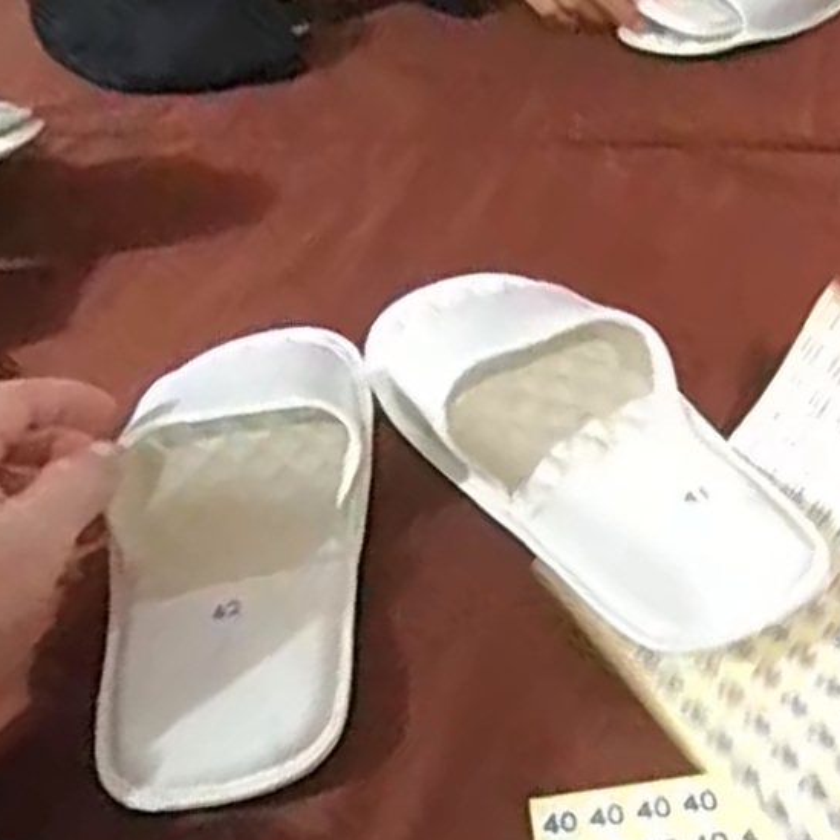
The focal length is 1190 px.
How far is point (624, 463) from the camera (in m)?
0.431
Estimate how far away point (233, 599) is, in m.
0.412
